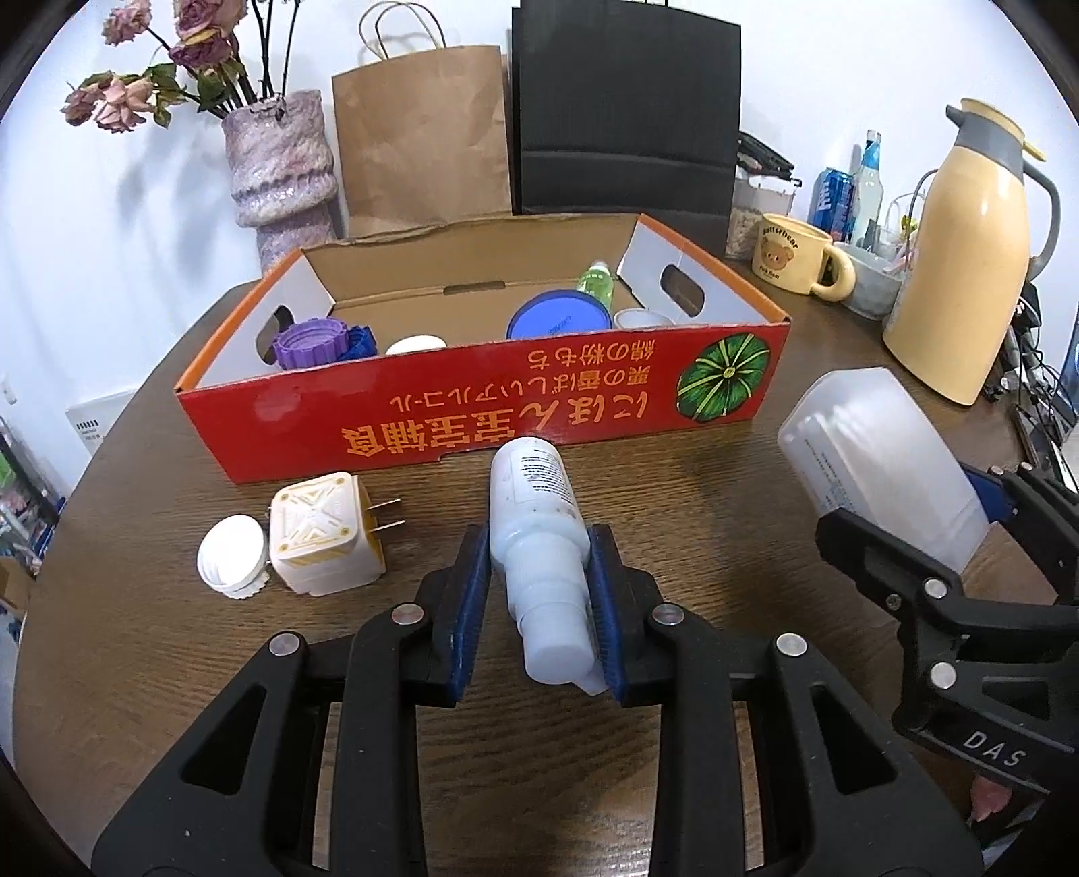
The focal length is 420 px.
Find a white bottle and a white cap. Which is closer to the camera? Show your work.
White bottle: pixel (541, 549), depth ≈ 9.9 cm
White cap: pixel (234, 552), depth ≈ 14.7 cm
Depths: 9.9 < 14.7
Answer: white bottle
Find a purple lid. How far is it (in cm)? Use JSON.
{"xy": [312, 342], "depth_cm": 23.9}
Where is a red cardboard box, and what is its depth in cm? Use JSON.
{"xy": [455, 281], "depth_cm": 36.9}
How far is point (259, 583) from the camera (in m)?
0.149
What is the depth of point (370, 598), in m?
0.154
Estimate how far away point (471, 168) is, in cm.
39.6
